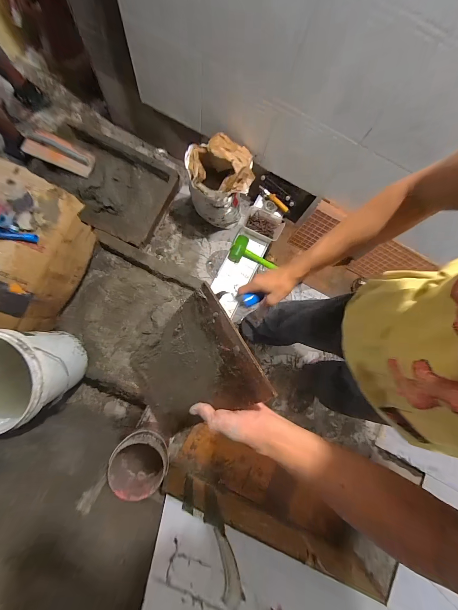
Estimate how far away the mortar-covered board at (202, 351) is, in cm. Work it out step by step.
Opposite edges: (196, 290), (265, 402)
Real size ≈ 24.9 cm
Size in pixels = √((265 - 196)² + (402 - 290)²) = 132 px
Focal length ≈ 240 px
Depth = focal length · real size / size in pixels = 240 · 24.9 / 132 = 45.3 cm
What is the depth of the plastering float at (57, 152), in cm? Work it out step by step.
Opposite edges: (23, 138), (93, 167)
Real size ≈ 35.4 cm
Size in pixels = √((93 - 23)² + (167 - 138)²) = 76 px
Depth = focal length · real size / size in pixels = 240 · 35.4 / 76 = 111.8 cm
